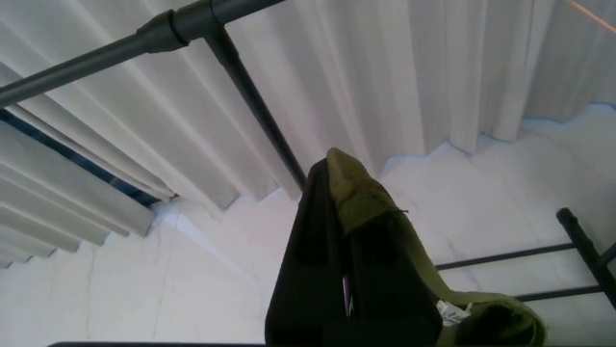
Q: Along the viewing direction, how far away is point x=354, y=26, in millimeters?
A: Roughly 949 mm.
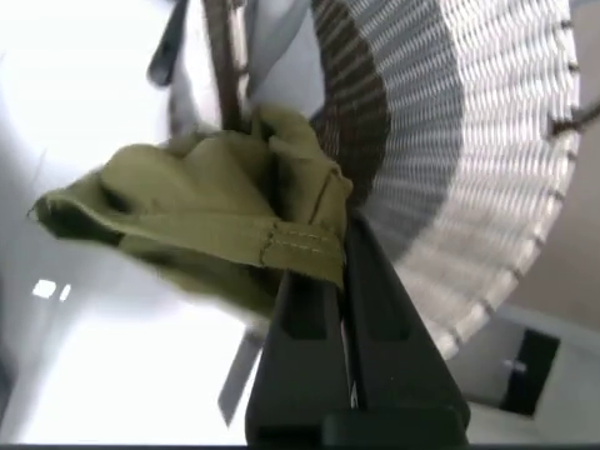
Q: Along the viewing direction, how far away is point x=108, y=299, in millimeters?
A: Roughly 658 mm.
